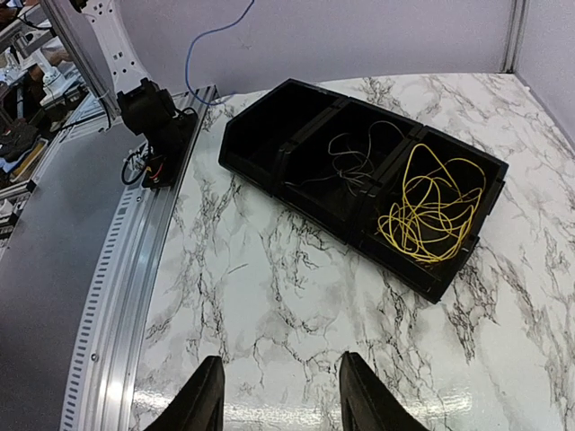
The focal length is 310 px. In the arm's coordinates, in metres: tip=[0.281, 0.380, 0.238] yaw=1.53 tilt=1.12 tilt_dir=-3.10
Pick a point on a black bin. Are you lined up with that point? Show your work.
Black bin: pixel (429, 278)
Where the gripper would land if it went straight down: (323, 401)
Gap right in the picture: about 0.117 m
Gap up in the picture: about 0.102 m
Picture right, in the arm's axes = (cos(yaw), sin(yaw)) = (cos(1.53), sin(1.53)) = (0.041, 0.999)
Picture up, in the arm's axes = (-sin(yaw), cos(yaw)) = (-0.999, 0.041)
Move = gap right * picture right + gap up * picture up = 0.117 * (0.041, 0.999) + 0.102 * (-0.999, 0.041) = (-0.097, 0.121) m
Target = tip + move = (0.281, 0.380) + (-0.097, 0.121) = (0.184, 0.501) m
Distance to move = sqrt((-0.097)^2 + 0.121^2) = 0.155 m
Lined up (within 0.02 m)? 0.155 >= 0.02, so no
